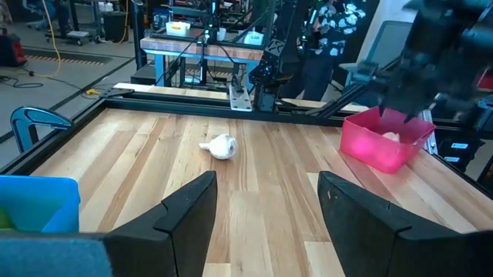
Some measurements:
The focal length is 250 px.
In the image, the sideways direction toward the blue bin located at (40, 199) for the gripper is left.
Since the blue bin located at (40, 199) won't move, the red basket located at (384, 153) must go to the left in the image to meet it.
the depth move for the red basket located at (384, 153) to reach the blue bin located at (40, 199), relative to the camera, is closer
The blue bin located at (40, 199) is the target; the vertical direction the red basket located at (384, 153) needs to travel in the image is down.
